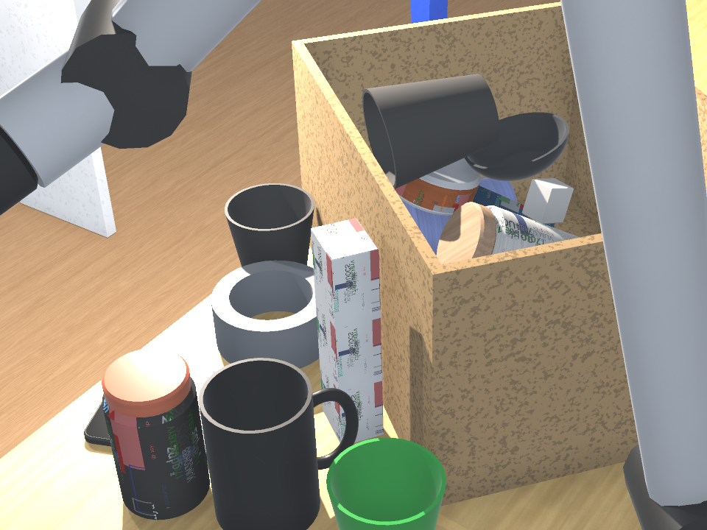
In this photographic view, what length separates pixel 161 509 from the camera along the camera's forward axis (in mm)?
839

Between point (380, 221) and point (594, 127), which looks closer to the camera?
point (594, 127)

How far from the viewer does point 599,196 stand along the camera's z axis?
46.5cm

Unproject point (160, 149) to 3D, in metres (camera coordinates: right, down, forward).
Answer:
(-0.542, -0.323, 3.122)

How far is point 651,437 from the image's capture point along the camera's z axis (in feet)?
1.760

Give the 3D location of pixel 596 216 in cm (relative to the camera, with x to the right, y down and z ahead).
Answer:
(25.2, -5.0, 115.5)

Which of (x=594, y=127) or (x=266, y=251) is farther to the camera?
(x=266, y=251)

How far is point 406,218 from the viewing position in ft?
2.576

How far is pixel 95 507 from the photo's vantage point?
0.866 meters

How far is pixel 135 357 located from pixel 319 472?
178 millimetres

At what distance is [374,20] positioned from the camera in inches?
150.84

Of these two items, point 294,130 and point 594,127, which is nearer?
point 594,127

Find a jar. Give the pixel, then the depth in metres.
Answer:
(155,433), 0.796 metres

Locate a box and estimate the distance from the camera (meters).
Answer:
(349, 323), 0.843 meters

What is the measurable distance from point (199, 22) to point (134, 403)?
37.4 centimetres

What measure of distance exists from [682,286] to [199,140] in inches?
109.10

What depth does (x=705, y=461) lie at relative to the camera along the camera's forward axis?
1.757 feet

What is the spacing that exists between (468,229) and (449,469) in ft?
0.616

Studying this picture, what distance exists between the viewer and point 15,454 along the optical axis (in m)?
0.917
